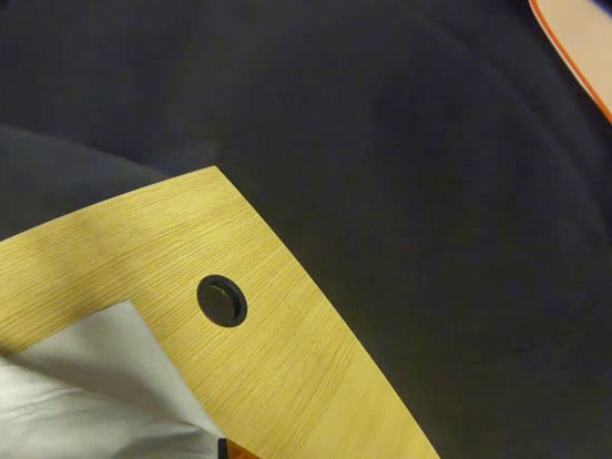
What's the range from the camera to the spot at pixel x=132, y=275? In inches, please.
about 10.8 inches
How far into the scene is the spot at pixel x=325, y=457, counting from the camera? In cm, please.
about 28.5 centimeters
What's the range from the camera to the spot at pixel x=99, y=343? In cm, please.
about 21.2 centimeters
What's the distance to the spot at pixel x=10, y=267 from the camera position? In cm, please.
about 19.7 centimeters
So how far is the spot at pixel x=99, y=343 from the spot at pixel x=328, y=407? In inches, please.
about 9.6 inches
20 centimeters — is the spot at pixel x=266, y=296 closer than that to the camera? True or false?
false
